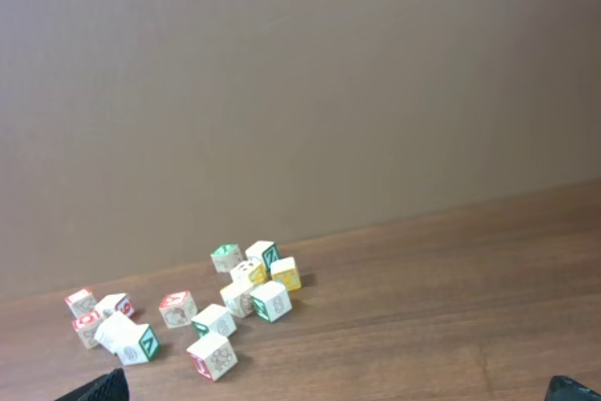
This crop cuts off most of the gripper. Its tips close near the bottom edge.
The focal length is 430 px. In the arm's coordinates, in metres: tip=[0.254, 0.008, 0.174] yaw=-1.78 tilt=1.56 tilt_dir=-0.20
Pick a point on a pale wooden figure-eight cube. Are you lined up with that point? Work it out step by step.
Pale wooden figure-eight cube: at (211, 351)
Spot straight below the gripper: below the picture
Offset right in the picture ≈ -0.157 m
Offset up in the picture ≈ 0.242 m
Picture right, in the arm's axes = (cos(yaw), sin(yaw)) = (cos(-1.78), sin(-1.78)) = (-0.208, -0.978)
Picture up, in the arm's axes = (-sin(yaw), cos(yaw)) = (0.978, -0.208)
Move = offset right × picture right + offset up × picture up = -0.157 × (-0.208, -0.978) + 0.242 × (0.978, -0.208) = (0.269, 0.103) m
Goal = tip + move = (0.254, 0.008) + (0.269, 0.103) = (0.523, 0.111) m
Distance to move = √(0.269² + 0.103²) = 0.288 m
Lined up (within 0.02 m)? 0.288 ≥ 0.02, so no
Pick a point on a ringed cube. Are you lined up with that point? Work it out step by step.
Ringed cube: at (178, 310)
Spot straight below the gripper: below the picture
Offset right in the picture ≈ -0.229 m
Offset up in the picture ≈ 0.340 m
Picture right, in the arm's axes = (cos(yaw), sin(yaw)) = (cos(-1.78), sin(-1.78)) = (-0.208, -0.978)
Picture up, in the arm's axes = (-sin(yaw), cos(yaw)) = (0.978, -0.208)
Move = offset right × picture right + offset up × picture up = -0.229 × (-0.208, -0.978) + 0.340 × (0.978, -0.208) = (0.380, 0.153) m
Goal = tip + move = (0.254, 0.008) + (0.380, 0.153) = (0.634, 0.161) m
Distance to move = √(0.380² + 0.153²) = 0.410 m
Lined up (within 0.02 m)? 0.410 ≥ 0.02, so no
